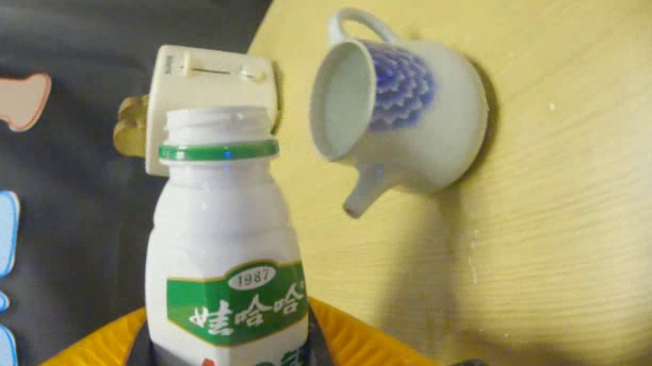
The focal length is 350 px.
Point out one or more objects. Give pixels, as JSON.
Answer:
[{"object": "white water bottle", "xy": [227, 270]}]

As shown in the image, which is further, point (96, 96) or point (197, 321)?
point (96, 96)

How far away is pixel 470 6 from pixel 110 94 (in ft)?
2.056

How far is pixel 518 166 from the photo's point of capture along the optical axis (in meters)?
0.144

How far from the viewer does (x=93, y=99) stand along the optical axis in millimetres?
518

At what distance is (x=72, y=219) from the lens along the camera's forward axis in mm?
430

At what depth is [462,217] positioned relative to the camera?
0.173 meters

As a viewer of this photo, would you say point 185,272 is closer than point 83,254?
Yes

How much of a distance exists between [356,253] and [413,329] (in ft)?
0.289

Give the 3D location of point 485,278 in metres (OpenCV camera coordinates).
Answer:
(0.082, 0.052, 0.150)

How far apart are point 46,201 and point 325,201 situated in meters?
0.444

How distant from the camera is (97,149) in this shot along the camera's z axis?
0.492 metres

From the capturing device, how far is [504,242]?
5.72 inches

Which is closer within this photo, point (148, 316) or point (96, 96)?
point (148, 316)

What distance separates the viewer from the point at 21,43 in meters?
0.460

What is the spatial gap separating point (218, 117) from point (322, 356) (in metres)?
0.092

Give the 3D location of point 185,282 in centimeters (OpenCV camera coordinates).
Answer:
(-3.7, 3.2, 8.6)

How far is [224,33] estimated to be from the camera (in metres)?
0.701
